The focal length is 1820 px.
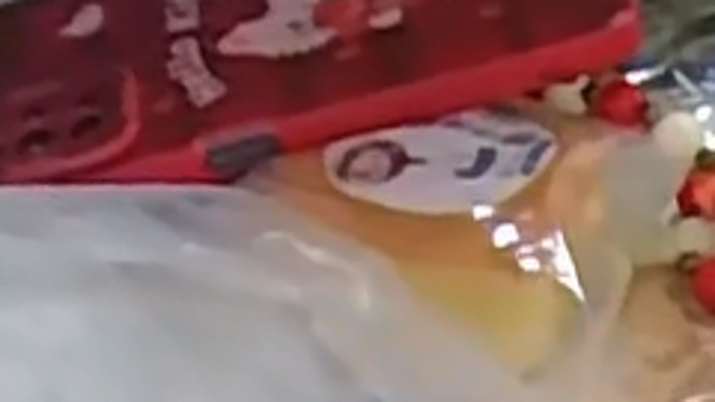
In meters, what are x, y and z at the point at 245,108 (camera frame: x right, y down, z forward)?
(-0.025, -0.020, 0.405)

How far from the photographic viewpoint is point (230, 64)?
0.415 metres

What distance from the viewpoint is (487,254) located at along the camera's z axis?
368mm

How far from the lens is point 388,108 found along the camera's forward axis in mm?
396

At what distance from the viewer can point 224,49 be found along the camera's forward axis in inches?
16.49

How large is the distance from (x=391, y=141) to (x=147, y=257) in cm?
8.6

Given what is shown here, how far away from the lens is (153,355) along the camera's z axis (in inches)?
13.43

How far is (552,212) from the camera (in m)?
0.378

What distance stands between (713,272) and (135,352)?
0.132m

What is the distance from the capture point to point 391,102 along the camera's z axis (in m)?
0.396

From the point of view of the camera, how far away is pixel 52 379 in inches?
13.64

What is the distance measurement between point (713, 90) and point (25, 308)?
0.651ft

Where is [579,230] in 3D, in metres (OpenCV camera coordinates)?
(0.047, 0.006, 0.381)

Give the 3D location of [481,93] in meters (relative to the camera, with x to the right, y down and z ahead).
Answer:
(0.027, -0.023, 0.397)

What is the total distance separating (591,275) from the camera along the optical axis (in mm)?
382
